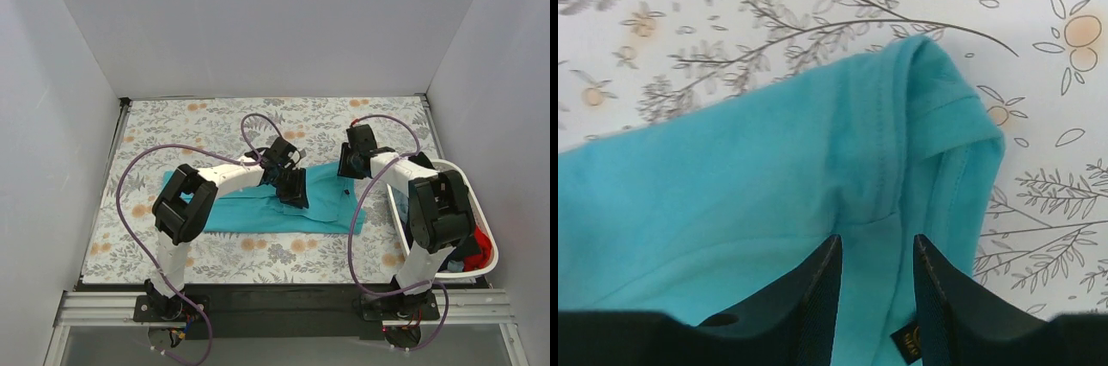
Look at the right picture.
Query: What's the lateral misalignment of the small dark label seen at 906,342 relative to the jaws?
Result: The side offset from the fingertips to the small dark label seen at 906,342 works out to 0.013m right.
